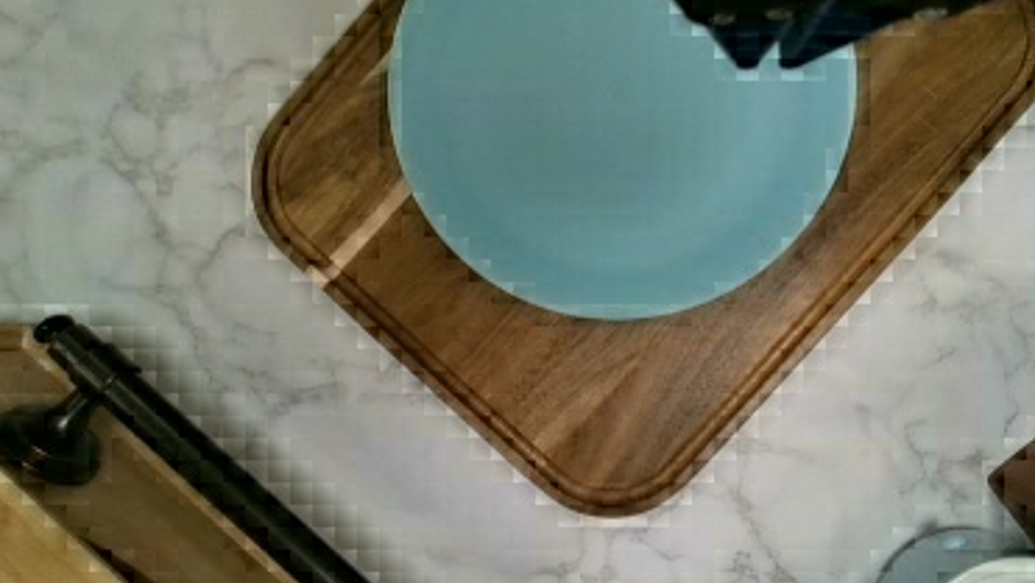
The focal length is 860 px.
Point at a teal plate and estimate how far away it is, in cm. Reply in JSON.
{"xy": [623, 165], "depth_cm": 47.9}
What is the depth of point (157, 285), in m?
0.511
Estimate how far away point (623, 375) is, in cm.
47.9
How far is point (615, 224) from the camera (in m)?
0.476
